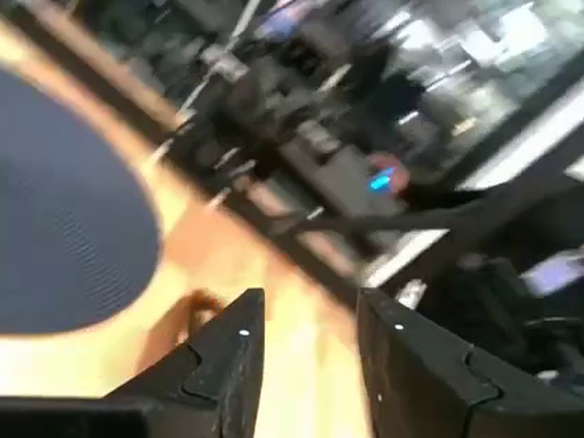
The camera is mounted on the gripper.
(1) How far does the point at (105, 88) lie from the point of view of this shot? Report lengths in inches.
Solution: 25.3 inches
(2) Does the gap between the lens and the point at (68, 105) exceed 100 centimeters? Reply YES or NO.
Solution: NO
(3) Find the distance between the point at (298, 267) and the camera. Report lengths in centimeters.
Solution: 71.5 centimeters
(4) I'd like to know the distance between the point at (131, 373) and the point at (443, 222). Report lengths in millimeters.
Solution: 494 millimeters
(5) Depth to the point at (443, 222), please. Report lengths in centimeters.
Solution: 67.5 centimeters
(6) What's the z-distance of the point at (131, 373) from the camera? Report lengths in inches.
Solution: 13.4 inches
